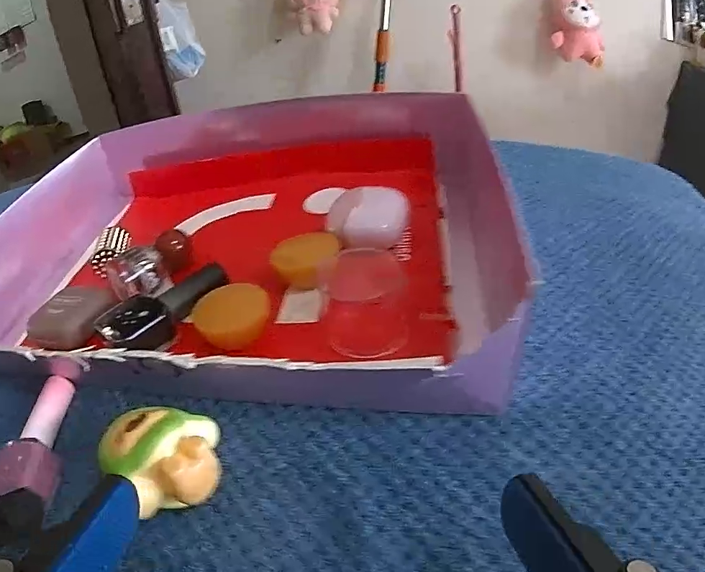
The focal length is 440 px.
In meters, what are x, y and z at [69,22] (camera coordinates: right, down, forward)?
(-0.959, -0.997, 1.128)

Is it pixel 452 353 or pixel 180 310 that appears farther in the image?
pixel 180 310

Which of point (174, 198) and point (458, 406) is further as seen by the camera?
point (174, 198)

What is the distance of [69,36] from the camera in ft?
3.82

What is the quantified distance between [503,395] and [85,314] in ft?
0.70

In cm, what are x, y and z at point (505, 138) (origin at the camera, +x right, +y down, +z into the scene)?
(49.2, -48.6, 131.2)

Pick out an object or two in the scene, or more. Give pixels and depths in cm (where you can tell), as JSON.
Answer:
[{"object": "bottle", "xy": [30, 464], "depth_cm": 13.7}, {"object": "white case", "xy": [365, 216], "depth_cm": 24.5}, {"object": "blue cloth", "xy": [414, 535], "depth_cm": 13.1}, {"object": "clear lid", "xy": [368, 335]}, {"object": "tray", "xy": [490, 227]}]

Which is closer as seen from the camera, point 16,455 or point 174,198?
point 16,455

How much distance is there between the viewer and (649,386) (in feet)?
0.55

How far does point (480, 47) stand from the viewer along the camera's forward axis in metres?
1.14

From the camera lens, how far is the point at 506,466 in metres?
0.15

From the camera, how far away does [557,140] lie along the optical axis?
1.28 meters

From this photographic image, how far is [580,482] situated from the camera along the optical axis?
138 millimetres

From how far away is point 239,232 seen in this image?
11.50 inches

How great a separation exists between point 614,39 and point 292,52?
3.280ft

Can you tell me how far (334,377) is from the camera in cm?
14.8

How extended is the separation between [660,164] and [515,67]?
0.61 m

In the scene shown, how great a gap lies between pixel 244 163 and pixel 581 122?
4.235ft
